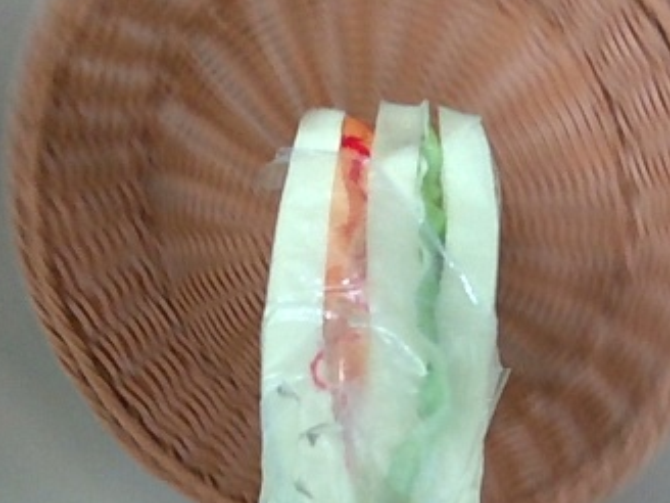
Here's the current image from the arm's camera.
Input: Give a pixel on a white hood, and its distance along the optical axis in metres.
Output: I don't see the white hood anywhere in the frame.
Input: How much distance separates the camera from the spot at column 425, row 88?
Output: About 0.342 meters from the camera.
Input: Does this frame include the round reddish-brown wicker basket? Reply YES or NO.
Output: YES
Input: please estimate depth for the spot at column 550, row 29
Output: Roughly 0.319 meters.
